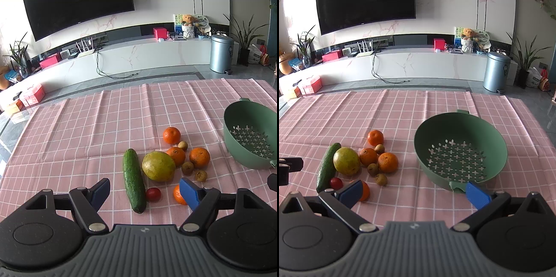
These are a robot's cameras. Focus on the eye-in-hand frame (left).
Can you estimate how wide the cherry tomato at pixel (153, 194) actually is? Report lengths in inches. 1.2
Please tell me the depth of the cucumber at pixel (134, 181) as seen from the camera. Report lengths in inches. 12.0
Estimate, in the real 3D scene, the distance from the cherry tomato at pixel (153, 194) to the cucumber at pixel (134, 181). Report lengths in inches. 1.8
